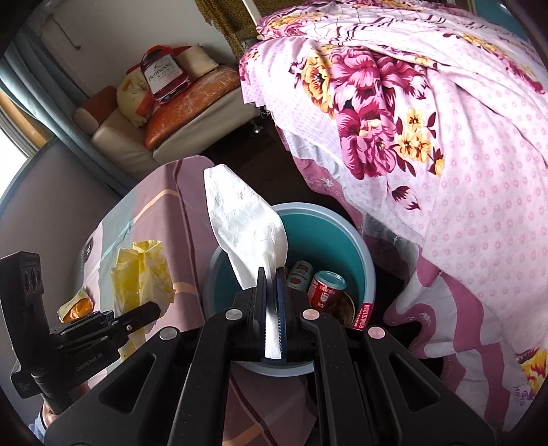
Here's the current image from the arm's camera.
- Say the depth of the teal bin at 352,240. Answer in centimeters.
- 24.7 cm
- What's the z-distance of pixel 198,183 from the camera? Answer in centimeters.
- 50.5 cm
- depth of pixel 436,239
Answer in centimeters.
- 14.5 cm
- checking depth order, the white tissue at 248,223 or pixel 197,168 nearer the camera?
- the white tissue at 248,223
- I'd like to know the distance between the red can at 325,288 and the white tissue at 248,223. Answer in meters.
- 0.210 m
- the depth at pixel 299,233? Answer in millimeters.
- 349 mm
